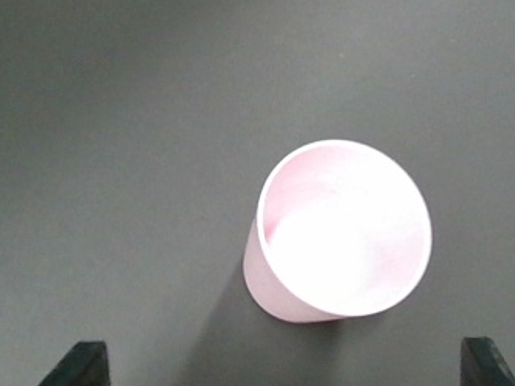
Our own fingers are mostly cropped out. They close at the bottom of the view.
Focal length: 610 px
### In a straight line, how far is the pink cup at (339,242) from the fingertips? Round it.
15 cm.

